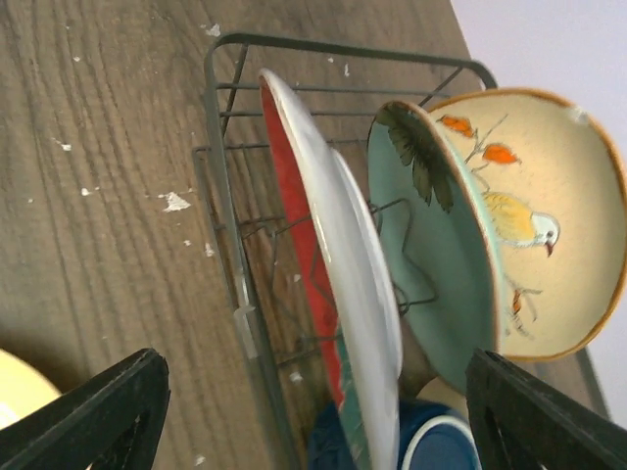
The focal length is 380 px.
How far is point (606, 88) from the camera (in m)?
0.413
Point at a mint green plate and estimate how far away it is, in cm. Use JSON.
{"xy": [443, 181], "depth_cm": 21.7}
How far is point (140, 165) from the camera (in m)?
0.275
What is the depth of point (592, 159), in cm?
21.7
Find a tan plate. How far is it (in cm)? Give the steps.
Pixel: (545, 164)
Opposite edges: (511, 89), (588, 342)
Apparent size = √((588 - 511)² + (342 - 89)²) = 264 px
Actual size ≈ 16.5 cm
Distance from the camera = focal length · actual size / apparent size = 380 · 16.5 / 264 = 23.8 cm
